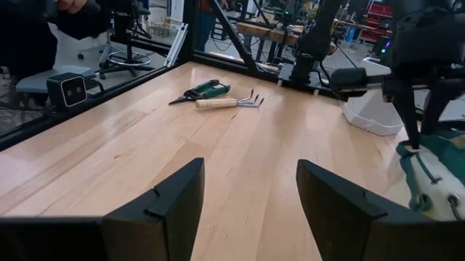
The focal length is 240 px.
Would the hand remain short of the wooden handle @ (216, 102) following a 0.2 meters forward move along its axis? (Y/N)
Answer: Y
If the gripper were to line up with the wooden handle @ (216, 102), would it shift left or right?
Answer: left
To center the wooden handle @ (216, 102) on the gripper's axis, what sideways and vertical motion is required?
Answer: left: 0.040 meters and down: 0.062 meters
